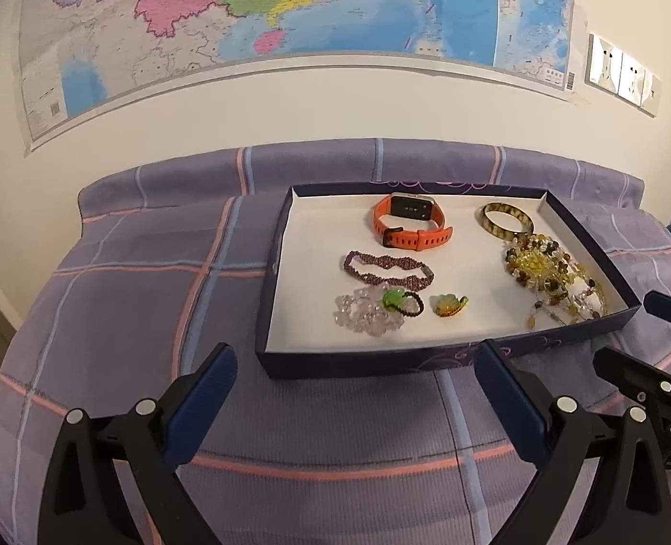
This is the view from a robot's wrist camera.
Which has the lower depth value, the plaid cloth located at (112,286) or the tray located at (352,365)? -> tray
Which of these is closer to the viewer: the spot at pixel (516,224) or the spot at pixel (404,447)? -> spot at pixel (404,447)
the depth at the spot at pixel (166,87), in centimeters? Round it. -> 28
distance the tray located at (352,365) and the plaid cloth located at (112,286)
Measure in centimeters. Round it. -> 23
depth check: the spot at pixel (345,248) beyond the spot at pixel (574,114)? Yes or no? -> no
